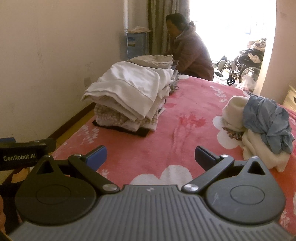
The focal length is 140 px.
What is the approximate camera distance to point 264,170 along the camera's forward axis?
65 millimetres

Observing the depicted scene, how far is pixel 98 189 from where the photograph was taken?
2.37 inches

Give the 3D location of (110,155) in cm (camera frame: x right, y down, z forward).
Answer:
(-12.4, 9.0, 39.7)

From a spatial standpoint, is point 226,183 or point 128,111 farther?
point 128,111

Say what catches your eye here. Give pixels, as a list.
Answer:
- wheelchair (244, 69)
- person (190, 53)
- wall (55, 56)
- pink flowered blanket (185, 129)

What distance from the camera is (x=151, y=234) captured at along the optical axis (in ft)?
0.118

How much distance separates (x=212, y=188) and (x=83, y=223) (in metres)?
0.059

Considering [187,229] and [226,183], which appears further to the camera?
[226,183]

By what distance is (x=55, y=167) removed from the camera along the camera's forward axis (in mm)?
69

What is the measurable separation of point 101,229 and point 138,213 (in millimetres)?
16

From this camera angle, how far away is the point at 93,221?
0.039 meters

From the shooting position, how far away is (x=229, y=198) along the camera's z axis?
4.9 centimetres

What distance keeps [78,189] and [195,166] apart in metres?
0.367

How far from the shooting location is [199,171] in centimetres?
35.6

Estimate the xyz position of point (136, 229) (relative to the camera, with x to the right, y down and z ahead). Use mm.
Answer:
(-5, 36, 38)

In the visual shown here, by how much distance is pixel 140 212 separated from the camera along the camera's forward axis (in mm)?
46

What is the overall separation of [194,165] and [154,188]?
0.350 m

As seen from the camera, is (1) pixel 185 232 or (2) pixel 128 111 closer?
(1) pixel 185 232
